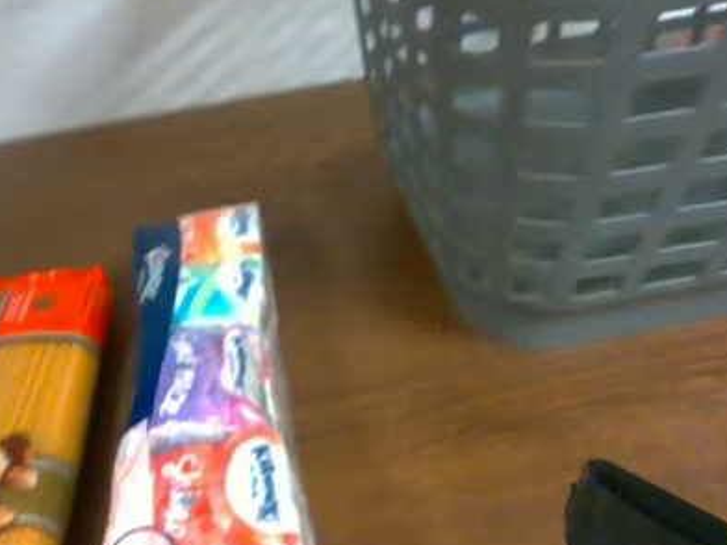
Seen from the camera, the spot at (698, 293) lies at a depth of thirty-one centimetres.
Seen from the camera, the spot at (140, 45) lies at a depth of fifty-four centimetres.
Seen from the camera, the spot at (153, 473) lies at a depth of twenty centimetres.
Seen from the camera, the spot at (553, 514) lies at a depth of twenty-five centimetres.
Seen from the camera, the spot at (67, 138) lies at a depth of fifty-six centimetres.
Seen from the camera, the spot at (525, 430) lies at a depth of twenty-nine centimetres.
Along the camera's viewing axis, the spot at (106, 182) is forty-eight centimetres out.
